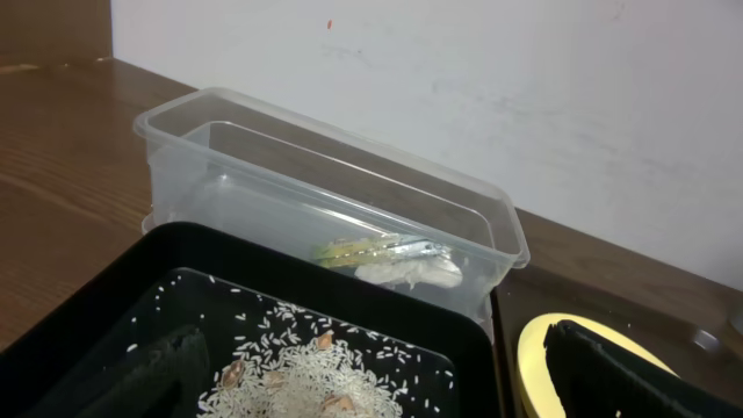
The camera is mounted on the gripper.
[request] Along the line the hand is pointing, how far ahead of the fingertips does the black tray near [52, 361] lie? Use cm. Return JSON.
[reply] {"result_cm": 7.3}
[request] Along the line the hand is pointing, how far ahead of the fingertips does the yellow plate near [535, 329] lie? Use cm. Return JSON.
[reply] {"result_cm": 19.2}
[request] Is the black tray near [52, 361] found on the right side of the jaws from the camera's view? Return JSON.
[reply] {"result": false}
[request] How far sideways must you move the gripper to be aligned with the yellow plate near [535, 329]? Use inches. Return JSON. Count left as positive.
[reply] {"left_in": -5.9}
